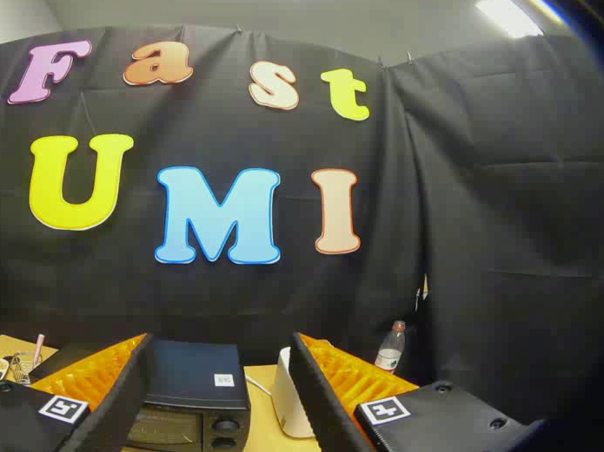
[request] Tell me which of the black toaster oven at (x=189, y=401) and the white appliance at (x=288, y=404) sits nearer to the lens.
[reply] the black toaster oven
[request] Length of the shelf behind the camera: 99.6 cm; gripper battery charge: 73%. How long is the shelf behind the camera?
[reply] 99.6 cm
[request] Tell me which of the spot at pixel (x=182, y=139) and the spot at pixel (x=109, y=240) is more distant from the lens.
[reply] the spot at pixel (x=182, y=139)
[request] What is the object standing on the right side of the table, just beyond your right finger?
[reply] A clear bottle with a red cap.
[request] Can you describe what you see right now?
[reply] I see my two orange-padded gripper fingers in front of a table holding a black toaster oven, a white object and a bottle, with colourful letters reading "Fast UMI" on a black cloth behind.
